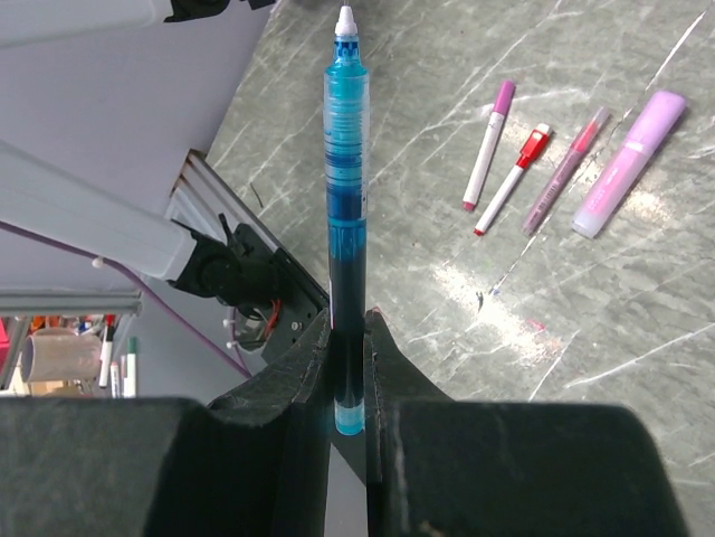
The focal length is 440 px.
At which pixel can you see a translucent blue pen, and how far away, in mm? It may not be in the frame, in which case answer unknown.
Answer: (x=346, y=190), 100 mm
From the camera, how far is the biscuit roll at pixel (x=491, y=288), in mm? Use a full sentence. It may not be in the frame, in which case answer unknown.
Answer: unknown
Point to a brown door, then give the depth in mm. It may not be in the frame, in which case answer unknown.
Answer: unknown
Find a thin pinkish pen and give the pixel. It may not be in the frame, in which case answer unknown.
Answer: (x=565, y=168)
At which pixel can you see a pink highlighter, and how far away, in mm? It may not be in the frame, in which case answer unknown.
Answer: (x=629, y=163), 332 mm
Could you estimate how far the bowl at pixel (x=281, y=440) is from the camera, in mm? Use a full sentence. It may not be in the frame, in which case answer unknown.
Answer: unknown
